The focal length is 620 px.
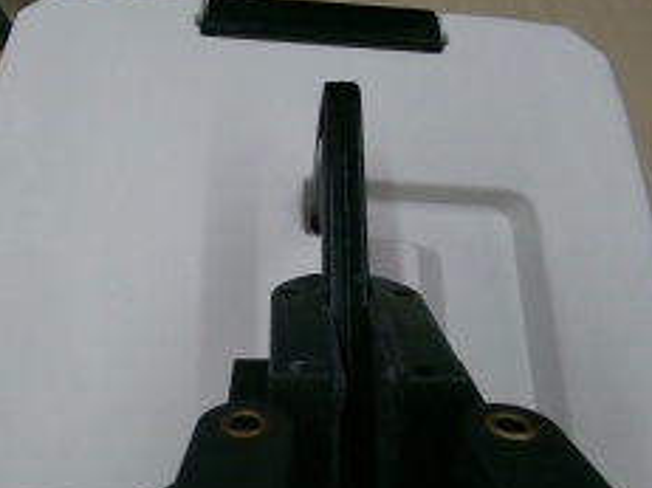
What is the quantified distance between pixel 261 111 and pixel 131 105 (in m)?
0.036

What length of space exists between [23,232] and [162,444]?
0.219 ft

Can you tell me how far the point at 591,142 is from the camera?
0.591ft

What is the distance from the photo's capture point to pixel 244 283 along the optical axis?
0.144m

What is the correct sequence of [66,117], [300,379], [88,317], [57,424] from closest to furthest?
[300,379], [57,424], [88,317], [66,117]

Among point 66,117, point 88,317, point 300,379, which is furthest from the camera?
point 66,117

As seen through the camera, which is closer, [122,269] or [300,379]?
[300,379]

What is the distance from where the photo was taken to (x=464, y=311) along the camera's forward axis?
0.159m

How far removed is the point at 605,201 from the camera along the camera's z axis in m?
0.172

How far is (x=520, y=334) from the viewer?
15.7cm

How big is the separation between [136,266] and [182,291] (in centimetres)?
1.3

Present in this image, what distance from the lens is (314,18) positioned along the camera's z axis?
18.5cm

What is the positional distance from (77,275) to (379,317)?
3.41 inches

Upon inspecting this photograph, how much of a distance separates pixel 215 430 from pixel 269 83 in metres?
0.129

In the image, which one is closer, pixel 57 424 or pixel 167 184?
pixel 57 424

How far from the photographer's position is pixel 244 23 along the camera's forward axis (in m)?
0.182

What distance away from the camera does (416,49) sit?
186 millimetres

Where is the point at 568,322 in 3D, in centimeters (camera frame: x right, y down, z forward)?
(5.7, 1.9, 14.9)

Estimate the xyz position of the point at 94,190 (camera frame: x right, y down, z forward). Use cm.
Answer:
(-6.0, -1.4, 15.5)

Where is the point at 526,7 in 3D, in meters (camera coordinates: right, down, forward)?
(0.168, -0.200, 0.544)

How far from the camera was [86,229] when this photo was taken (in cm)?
15.0

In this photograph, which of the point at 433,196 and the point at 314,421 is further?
the point at 433,196

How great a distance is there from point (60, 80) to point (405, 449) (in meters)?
0.146
